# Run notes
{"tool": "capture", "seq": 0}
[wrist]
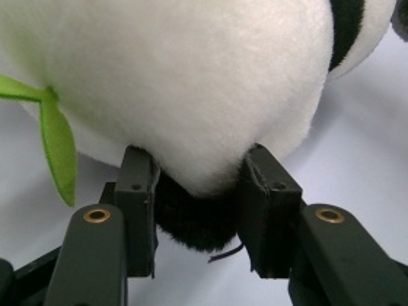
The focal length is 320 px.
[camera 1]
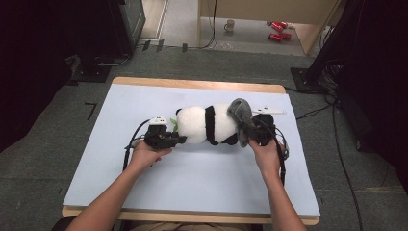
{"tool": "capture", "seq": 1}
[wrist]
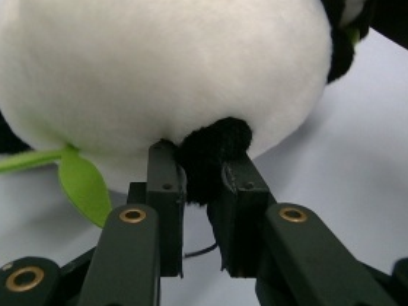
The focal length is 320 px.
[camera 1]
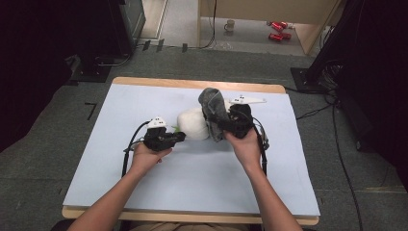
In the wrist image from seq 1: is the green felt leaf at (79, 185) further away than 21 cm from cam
nope
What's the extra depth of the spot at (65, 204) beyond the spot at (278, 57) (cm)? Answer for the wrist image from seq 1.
3.7 cm
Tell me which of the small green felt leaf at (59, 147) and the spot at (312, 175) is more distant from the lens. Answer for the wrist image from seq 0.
the spot at (312, 175)
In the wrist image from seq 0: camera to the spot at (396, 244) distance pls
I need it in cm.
20.9 cm
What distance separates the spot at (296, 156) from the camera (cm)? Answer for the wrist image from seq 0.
21.7 cm
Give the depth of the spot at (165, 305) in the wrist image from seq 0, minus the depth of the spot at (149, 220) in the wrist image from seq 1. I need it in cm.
6.2 cm
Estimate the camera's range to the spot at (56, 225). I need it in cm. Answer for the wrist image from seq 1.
14.2 cm
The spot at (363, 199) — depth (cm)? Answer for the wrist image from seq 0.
22.1 cm
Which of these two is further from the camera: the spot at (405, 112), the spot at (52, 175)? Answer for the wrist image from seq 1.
the spot at (405, 112)
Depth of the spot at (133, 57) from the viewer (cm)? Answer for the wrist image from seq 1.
10.2 cm
